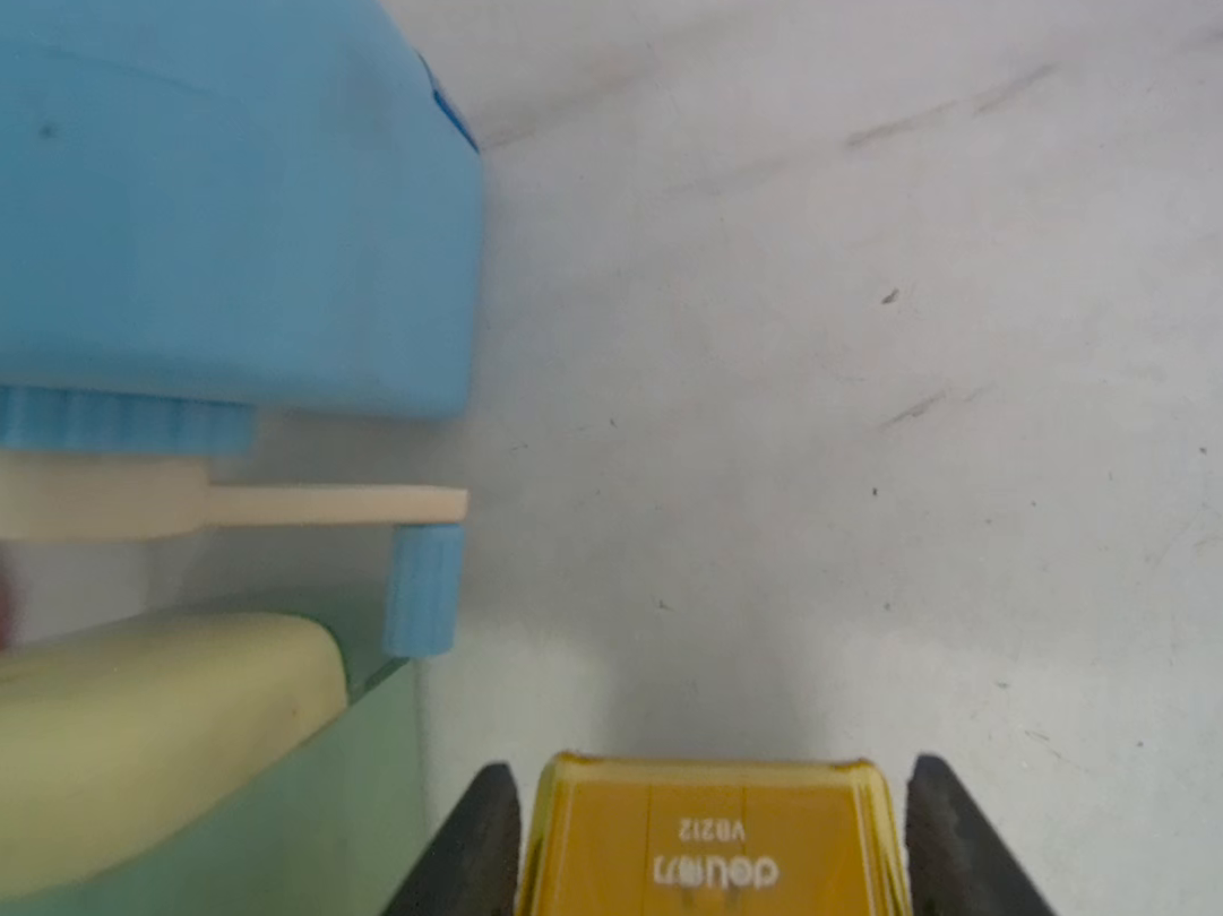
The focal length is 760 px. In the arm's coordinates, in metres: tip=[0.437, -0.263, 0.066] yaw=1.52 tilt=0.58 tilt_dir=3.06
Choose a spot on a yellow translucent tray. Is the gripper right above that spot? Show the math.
Yellow translucent tray: at (716, 888)
Going straight down, the gripper lands at: (684, 794)
Gap right in the picture ≈ 0.003 m
Gap up in the picture ≈ 0.001 m
Picture right, in the arm's axes = (cos(yaw), sin(yaw)) = (cos(1.52), sin(1.52)) = (0.051, 0.999)
Picture up, in the arm's axes = (-sin(yaw), cos(yaw)) = (-0.999, 0.051)
Move = gap right · picture right + gap up · picture up = 0.003 · (0.051, 0.999) + 0.001 · (-0.999, 0.051) = (-0.001, 0.003) m
New position = tip + move = (0.437, -0.263) + (-0.001, 0.003) = (0.436, -0.260) m
Length of the move = √((-0.001)² + 0.003²) = 0.003 m
Lined up (within 0.02 m)? 0.003 < 0.02, so yes
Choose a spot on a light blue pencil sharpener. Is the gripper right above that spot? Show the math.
Light blue pencil sharpener: at (112, 186)
Going straight down, the gripper lands at: (684, 794)
Gap right in the picture ≈ -0.054 m
Gap up in the picture ≈ 0.063 m
Picture right, in the arm's axes = (cos(yaw), sin(yaw)) = (cos(1.52), sin(1.52)) = (0.051, 0.999)
Picture up, in the arm's axes = (-sin(yaw), cos(yaw)) = (-0.999, 0.051)
Move = gap right · picture right + gap up · picture up = -0.054 · (0.051, 0.999) + 0.063 · (-0.999, 0.051) = (-0.066, -0.051) m
New position = tip + move = (0.437, -0.263) + (-0.066, -0.051) = (0.371, -0.314) m
Length of the move = √((-0.066)² + (-0.051)²) = 0.083 m
Lined up (within 0.02 m)? 0.083 ≥ 0.02, so no
